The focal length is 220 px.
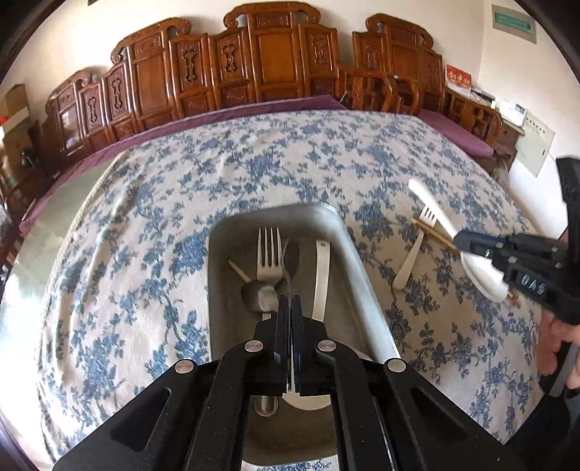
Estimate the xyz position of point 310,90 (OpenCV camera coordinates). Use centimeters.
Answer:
(11.7, -86.6, 101.2)

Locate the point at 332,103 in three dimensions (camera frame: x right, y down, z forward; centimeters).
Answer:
(21.5, -71.7, 93.6)

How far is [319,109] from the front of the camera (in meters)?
0.872

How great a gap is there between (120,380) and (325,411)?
205 mm

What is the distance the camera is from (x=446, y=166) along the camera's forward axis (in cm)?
37.8

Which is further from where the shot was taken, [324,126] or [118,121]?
[118,121]

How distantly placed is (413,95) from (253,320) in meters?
0.927

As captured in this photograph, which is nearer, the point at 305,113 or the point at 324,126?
the point at 324,126

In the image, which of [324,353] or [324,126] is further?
[324,126]

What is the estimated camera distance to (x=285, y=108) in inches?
35.71

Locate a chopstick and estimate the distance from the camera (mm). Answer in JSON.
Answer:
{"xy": [239, 270], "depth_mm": 226}

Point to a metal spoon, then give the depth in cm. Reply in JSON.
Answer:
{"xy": [292, 257], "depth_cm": 23.8}

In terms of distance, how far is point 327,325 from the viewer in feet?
0.633

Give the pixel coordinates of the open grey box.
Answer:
(343, 266)

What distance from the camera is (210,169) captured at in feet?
1.211

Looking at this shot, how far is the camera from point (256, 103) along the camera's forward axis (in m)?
0.998

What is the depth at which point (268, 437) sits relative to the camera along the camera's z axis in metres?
0.129

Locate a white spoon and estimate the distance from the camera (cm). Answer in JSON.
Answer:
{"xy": [321, 275], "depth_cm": 20.0}

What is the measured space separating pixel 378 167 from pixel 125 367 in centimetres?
46.8

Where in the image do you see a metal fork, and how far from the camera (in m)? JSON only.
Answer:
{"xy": [270, 254], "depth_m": 0.228}

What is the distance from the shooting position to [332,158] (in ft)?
1.234

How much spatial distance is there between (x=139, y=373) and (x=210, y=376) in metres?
0.169
